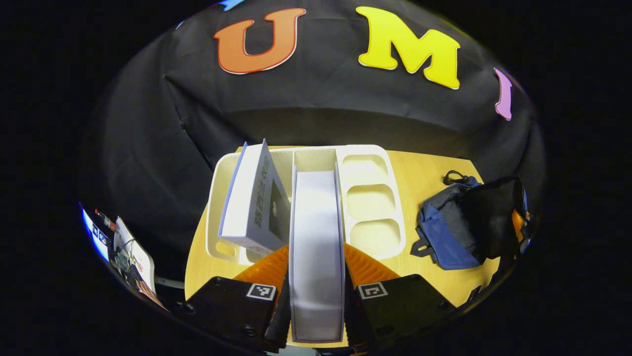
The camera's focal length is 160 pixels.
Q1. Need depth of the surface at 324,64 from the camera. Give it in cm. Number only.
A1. 32.6

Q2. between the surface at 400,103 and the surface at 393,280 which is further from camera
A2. surface at 400,103

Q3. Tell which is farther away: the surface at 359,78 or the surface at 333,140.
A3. surface at 333,140

